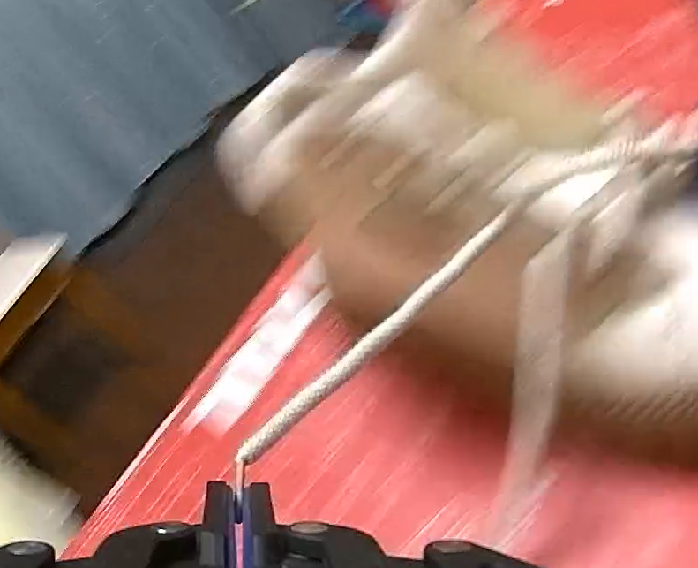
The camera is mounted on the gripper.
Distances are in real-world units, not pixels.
**Question:** Distance from pixel (325,47) to pixel (510,326)?
**Answer:** 2.61 metres

**Question:** Please tell me the depth of pixel (462,8) as seen from the camera.
**Answer:** 0.23 metres

**Question:** Is pixel (78,252) farther from the camera than pixel (510,326)? Write 1 for yes and 0 for no.
**Answer:** 1

**Question:** Tell me the distance between the camera and pixel (135,192).
**Answer:** 2.55 metres

**Question:** How far from the camera would you say pixel (83,57) is?
**Answer:** 2.31 metres

**Question:** What's the camera depth reading for pixel (325,47)?
**Answer:** 2.62 metres

**Question:** Compute the norm of the vector from pixel (83,57) to pixel (135,192).
**Answer:** 0.59 metres

